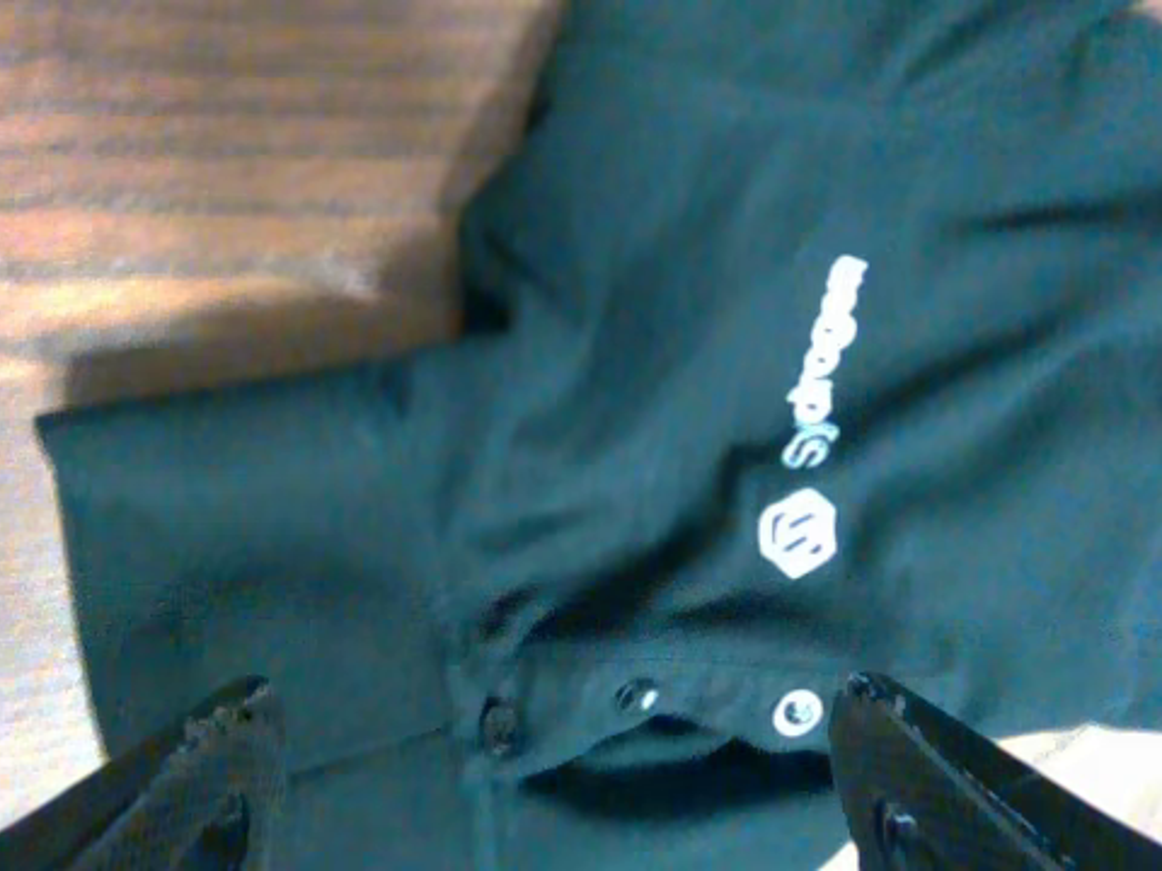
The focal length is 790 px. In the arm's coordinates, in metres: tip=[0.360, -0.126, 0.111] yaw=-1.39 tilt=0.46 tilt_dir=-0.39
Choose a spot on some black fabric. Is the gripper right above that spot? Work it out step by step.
Black fabric: pixel (974, 487)
Spot straight below the gripper: (449, 541)
Gap right in the image: about 0.156 m
Gap up in the image: about 0.010 m
Image right, in the arm's axes = (cos(yaw), sin(yaw)) = (cos(-1.39), sin(-1.39)) = (0.180, -0.984)
Image up, in the arm's axes = (-sin(yaw), cos(yaw)) = (0.984, 0.180)
Move = gap right * image right + gap up * image up = 0.156 * (0.180, -0.984) + 0.010 * (0.984, 0.180) = (0.038, -0.152) m
Goal = tip + move = (0.360, -0.126) + (0.038, -0.152) = (0.398, -0.278) m
Length of the move = sqrt(0.038^2 + (-0.152)^2) = 0.157 m
Lined up (within 0.02 m)? 0.157 >= 0.02, so no
